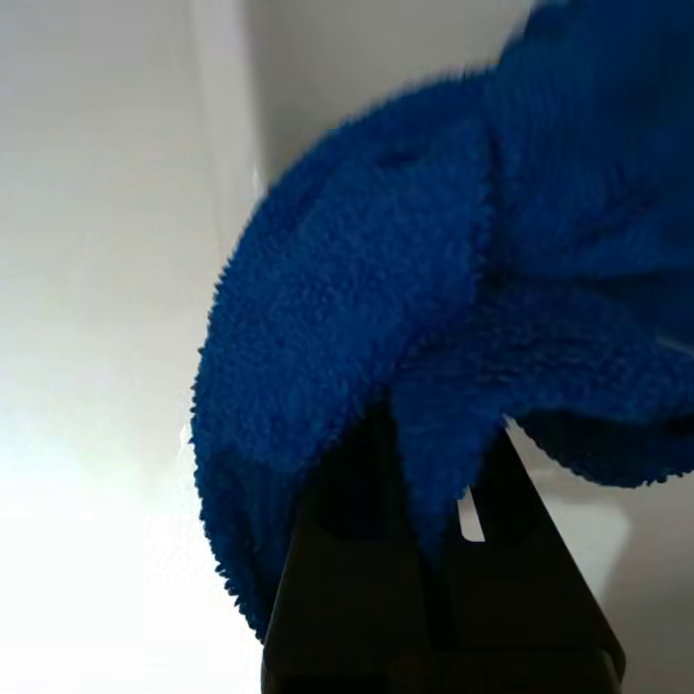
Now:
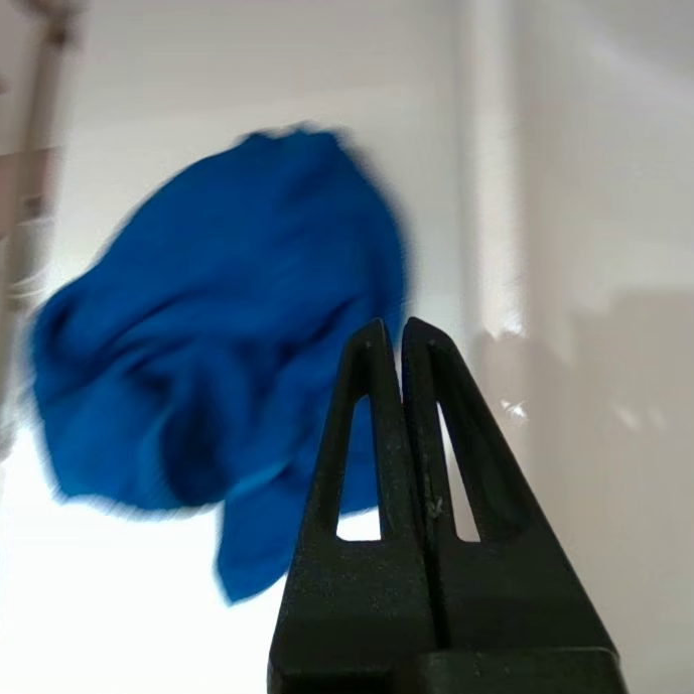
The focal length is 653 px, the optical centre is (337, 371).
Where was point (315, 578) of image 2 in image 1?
on the gripper
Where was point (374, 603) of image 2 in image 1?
on the gripper
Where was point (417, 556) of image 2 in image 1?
on the gripper
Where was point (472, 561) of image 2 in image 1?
on the gripper
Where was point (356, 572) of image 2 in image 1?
on the gripper
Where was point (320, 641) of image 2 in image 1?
on the gripper
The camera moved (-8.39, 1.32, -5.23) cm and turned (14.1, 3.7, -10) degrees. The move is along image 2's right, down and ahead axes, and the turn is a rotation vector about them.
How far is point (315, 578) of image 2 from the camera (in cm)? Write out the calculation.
In image 1: it moves with the camera, so can't triangulate
Depth ≈ 7.9 cm
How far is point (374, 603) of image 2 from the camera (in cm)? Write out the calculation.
In image 1: it moves with the camera, so can't triangulate
Depth ≈ 7.6 cm
